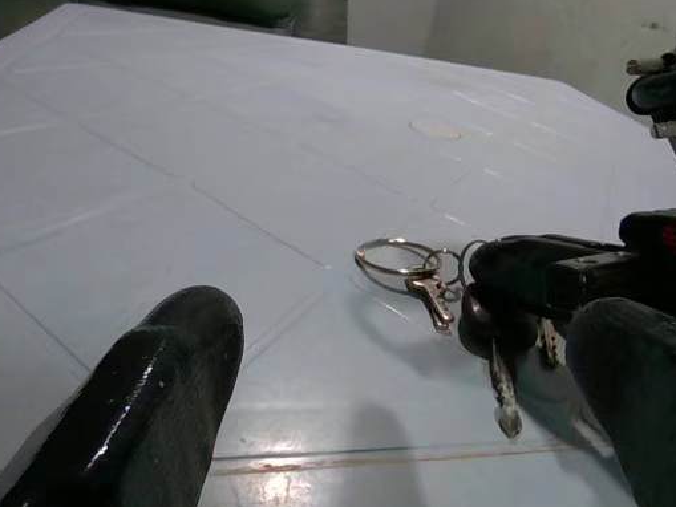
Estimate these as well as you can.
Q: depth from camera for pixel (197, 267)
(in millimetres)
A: About 235 millimetres
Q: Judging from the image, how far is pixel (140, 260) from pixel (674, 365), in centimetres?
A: About 21 centimetres
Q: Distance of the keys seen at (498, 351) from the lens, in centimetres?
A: About 21 centimetres
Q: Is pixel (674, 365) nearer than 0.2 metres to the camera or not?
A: Yep
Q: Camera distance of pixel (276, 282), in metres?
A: About 0.23 metres
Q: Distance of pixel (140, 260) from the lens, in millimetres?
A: About 232 millimetres
